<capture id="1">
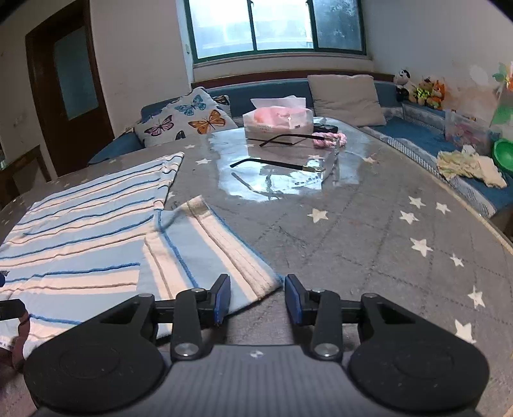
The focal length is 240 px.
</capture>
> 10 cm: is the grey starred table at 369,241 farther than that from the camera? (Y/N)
Y
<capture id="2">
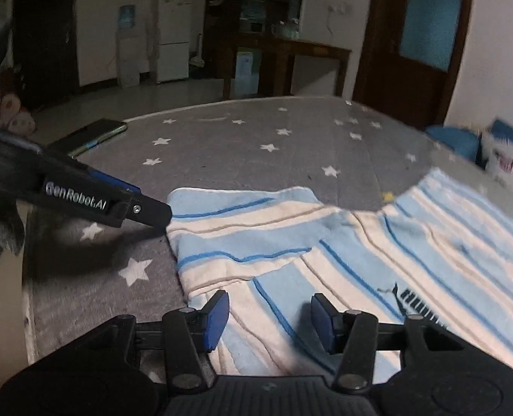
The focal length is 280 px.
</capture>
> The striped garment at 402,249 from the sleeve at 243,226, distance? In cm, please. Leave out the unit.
13.8
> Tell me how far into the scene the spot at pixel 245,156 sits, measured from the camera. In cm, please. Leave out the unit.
34.4
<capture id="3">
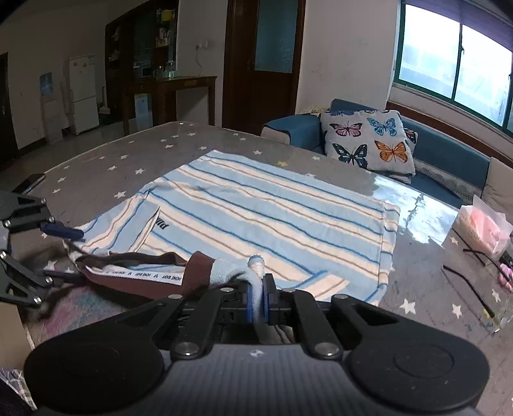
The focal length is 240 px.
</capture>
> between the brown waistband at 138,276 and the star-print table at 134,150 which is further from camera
star-print table
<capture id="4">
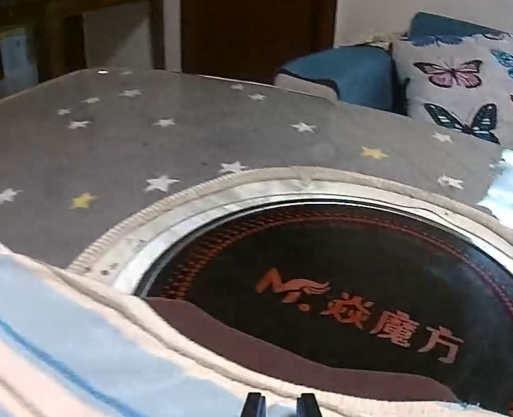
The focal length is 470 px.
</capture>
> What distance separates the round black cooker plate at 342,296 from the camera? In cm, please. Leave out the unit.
24.7
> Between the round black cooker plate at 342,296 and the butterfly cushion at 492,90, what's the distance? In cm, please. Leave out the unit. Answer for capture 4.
131.2
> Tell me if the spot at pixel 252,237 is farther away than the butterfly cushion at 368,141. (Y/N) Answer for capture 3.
N
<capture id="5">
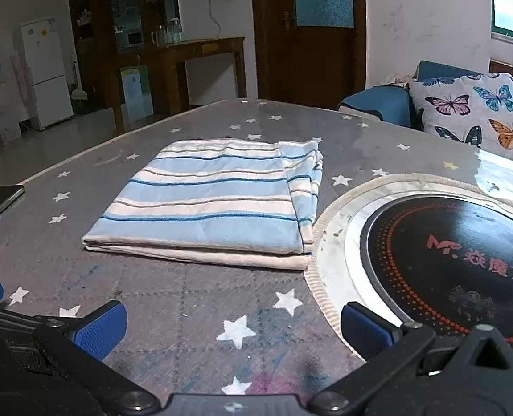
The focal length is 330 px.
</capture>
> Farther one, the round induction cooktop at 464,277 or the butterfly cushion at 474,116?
butterfly cushion
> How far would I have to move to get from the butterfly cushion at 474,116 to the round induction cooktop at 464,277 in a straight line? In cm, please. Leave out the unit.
135.4
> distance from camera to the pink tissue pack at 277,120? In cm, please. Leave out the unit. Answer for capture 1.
42.2
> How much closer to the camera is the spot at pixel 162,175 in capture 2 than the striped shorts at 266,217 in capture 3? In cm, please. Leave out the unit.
6.1
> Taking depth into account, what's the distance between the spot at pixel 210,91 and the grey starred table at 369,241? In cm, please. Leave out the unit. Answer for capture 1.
185.3
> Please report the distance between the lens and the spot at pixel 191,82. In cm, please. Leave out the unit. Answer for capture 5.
290.5
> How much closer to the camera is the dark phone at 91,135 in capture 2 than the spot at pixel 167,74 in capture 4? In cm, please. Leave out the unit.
30.1
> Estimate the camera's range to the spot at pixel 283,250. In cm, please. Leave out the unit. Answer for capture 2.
20.7
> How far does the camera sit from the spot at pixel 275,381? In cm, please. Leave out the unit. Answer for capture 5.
17.3
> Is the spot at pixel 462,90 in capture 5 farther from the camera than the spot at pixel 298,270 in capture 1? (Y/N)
Y
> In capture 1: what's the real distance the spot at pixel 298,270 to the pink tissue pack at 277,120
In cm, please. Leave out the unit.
33.1
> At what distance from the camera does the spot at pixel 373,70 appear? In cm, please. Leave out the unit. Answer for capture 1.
219.7
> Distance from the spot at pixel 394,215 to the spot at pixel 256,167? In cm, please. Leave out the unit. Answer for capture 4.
11.8
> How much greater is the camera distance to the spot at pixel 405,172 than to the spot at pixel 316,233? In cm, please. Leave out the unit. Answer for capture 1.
8.2
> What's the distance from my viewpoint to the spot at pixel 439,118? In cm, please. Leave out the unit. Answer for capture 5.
129.4
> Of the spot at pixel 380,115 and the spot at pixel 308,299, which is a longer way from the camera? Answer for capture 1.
spot at pixel 380,115
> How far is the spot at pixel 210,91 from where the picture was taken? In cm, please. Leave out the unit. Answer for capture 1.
165.2
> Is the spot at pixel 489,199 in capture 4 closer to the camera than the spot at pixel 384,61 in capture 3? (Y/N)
Y
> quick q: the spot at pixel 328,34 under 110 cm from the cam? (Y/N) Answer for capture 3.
N
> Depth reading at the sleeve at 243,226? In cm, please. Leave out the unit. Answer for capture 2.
22.4
